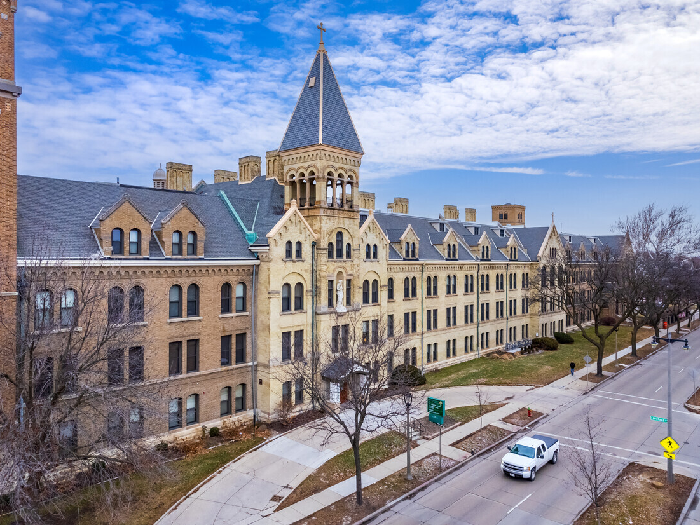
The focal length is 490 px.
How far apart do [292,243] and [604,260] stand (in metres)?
39.7

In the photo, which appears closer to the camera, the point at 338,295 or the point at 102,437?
the point at 102,437

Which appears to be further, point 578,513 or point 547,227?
point 547,227

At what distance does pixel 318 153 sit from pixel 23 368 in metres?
23.2

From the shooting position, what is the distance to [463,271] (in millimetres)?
52490

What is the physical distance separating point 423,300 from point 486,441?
18902mm

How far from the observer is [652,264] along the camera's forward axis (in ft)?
180

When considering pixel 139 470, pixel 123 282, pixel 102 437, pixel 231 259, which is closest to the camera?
pixel 139 470

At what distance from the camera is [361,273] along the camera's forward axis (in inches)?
1553

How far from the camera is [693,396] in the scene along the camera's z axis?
127 feet

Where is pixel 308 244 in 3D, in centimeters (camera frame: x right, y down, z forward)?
(-298, -132, 3519)

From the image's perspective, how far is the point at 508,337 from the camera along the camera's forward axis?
59.2 m

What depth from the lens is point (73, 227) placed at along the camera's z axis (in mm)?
26152

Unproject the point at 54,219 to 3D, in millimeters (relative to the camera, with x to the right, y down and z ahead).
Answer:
(-15669, -2286, 25856)

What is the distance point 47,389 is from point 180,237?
1071 cm

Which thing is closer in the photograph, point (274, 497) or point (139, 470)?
point (139, 470)

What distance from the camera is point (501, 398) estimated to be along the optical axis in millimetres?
38743

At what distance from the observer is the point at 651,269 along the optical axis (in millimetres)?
53911

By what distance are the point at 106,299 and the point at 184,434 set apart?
9630 millimetres

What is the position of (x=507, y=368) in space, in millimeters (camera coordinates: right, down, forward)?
(15311, 10368, 47396)

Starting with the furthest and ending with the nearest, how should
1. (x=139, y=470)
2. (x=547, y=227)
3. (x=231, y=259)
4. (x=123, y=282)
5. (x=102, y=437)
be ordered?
(x=547, y=227) > (x=231, y=259) > (x=123, y=282) > (x=102, y=437) > (x=139, y=470)

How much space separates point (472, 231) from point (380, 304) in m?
26.7

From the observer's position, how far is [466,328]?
2080 inches
